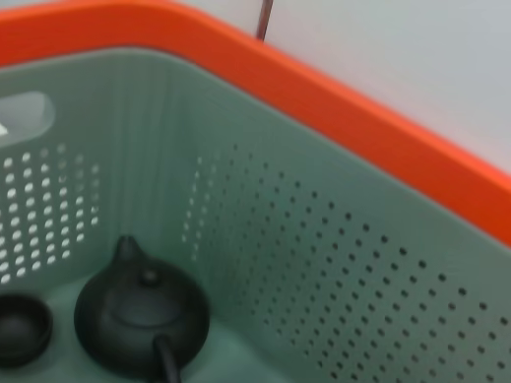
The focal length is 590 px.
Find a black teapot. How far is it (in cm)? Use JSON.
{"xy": [142, 312], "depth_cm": 34.6}
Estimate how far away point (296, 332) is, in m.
0.353
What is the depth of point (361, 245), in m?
0.295
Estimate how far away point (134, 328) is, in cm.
34.3
